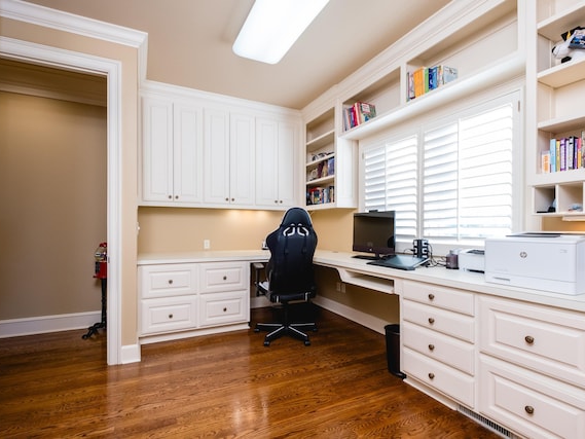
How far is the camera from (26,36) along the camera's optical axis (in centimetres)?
221

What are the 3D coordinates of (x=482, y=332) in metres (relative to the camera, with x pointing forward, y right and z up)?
(1.71, 1.01, -0.60)

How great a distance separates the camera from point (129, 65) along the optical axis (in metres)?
2.54

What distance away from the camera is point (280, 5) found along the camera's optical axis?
202 cm

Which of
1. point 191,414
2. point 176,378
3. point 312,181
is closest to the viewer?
point 191,414

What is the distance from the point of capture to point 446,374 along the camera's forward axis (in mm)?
1902

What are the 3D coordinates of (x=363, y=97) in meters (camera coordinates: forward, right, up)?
(3.42, 0.76, 1.32)

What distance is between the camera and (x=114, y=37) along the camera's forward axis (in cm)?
246

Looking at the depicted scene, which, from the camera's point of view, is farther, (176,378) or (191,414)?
(176,378)

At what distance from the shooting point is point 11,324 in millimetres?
3044

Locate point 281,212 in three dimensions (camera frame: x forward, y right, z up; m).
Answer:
(4.38, -0.16, 0.10)

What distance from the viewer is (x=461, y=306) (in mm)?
1818

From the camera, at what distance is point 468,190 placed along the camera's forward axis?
7.94 feet

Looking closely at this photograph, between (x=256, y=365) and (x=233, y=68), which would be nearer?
(x=256, y=365)

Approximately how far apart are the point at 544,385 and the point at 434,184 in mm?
1602

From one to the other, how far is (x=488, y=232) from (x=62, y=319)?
409cm

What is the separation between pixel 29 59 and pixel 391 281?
127 inches

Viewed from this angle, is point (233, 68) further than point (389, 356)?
Yes

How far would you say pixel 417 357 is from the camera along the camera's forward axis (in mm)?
2098

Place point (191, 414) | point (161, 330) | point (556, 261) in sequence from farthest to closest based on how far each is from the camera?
point (161, 330) → point (191, 414) → point (556, 261)

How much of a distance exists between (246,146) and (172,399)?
279 centimetres

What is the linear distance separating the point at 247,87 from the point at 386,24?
63.4 inches

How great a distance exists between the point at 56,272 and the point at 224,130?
95.1 inches
